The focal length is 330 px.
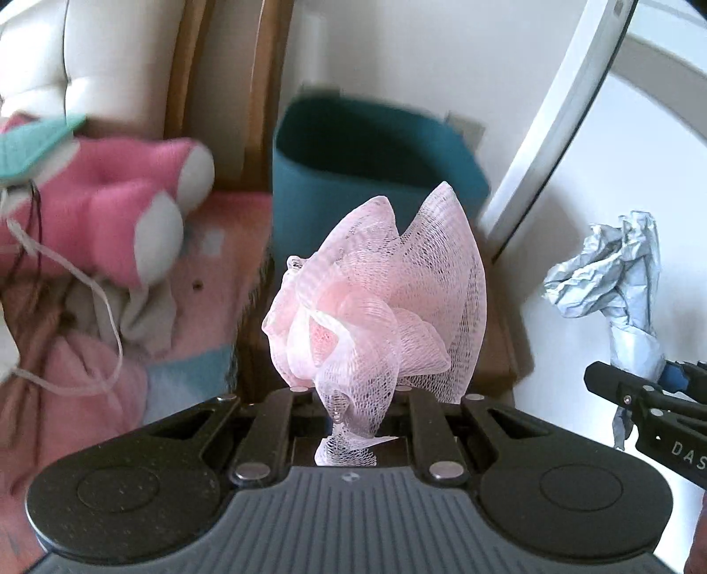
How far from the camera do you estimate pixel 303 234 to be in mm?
297

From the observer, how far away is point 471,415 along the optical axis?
8.0 cm

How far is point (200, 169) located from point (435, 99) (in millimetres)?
446

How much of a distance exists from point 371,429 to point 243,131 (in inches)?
22.07

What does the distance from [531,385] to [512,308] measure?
186 millimetres

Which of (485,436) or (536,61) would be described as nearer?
(485,436)

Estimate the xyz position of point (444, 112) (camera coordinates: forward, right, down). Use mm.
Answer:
(549, 187, -363)

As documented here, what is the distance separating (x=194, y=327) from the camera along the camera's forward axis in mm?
415

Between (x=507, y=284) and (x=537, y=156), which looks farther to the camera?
(x=507, y=284)

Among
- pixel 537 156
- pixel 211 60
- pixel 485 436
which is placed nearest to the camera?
pixel 485 436

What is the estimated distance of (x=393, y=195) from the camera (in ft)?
0.839

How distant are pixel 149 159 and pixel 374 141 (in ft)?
1.078

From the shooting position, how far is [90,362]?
271mm

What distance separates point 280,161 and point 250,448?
0.801ft

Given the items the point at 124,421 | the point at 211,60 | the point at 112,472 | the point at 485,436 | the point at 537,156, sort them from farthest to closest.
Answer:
the point at 537,156, the point at 211,60, the point at 124,421, the point at 485,436, the point at 112,472

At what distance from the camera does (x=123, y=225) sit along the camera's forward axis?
0.273 m

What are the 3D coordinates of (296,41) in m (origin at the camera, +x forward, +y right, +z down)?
(0.443, -0.096, -0.455)

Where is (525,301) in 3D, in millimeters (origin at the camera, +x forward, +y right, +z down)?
(619, 372, 12)

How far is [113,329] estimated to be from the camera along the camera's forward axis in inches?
12.92

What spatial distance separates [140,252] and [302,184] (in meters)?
0.186

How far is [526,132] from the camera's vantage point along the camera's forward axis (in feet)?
1.832

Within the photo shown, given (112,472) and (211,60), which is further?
(211,60)

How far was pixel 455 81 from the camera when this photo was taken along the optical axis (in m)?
0.495
